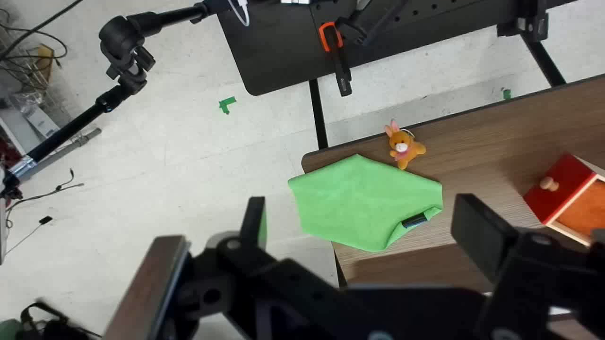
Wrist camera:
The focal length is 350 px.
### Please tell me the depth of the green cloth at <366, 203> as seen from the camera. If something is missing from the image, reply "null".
0.74 m

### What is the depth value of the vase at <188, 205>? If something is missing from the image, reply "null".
null

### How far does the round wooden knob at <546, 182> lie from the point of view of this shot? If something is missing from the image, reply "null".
0.64 m

